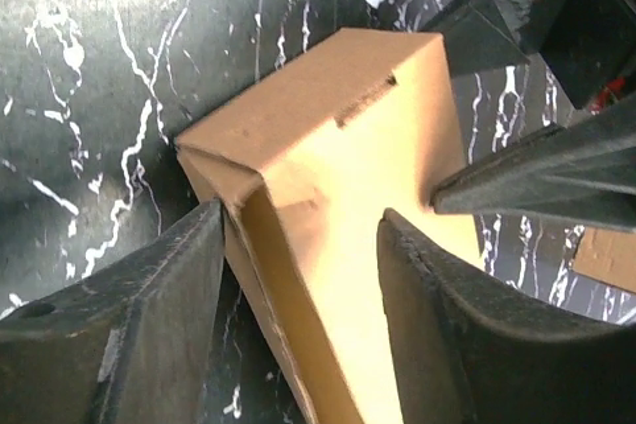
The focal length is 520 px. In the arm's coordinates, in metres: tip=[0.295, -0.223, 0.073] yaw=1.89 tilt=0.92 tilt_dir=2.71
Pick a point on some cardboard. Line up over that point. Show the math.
Cardboard: pixel (347, 135)
Where the gripper would land: (289, 213)
Error right in the picture: about 0.023 m
Error up in the picture: about 0.020 m
Picture right, in the arm's axes = (cos(yaw), sin(yaw)) = (cos(1.89), sin(1.89)) = (-0.314, 0.949)
Picture up, in the arm's axes = (-sin(yaw), cos(yaw)) = (-0.949, -0.314)
Move = error right * picture right + error up * picture up = 0.023 * (-0.314, 0.949) + 0.020 * (-0.949, -0.314) = (-0.026, 0.016) m
Goal = tip + move = (0.295, -0.223) + (-0.026, 0.016) = (0.269, -0.207) m
Distance to move = sqrt((-0.026)^2 + 0.016^2) = 0.031 m
Lined up already (within 0.02 m)? 0.031 >= 0.02, so no
